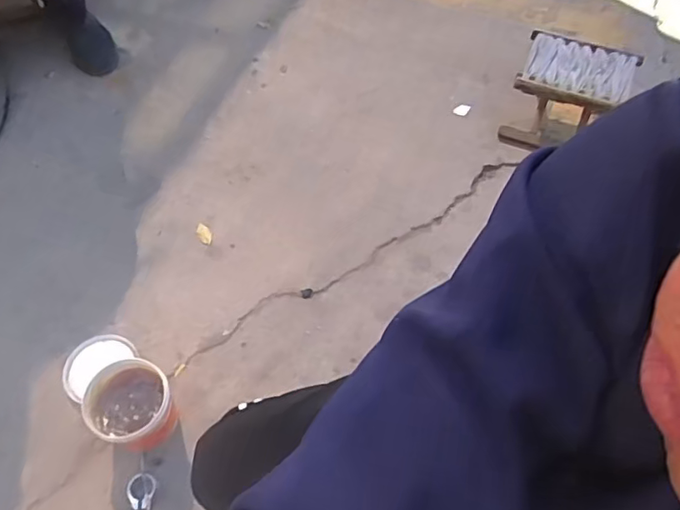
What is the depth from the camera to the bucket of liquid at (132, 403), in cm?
88.9
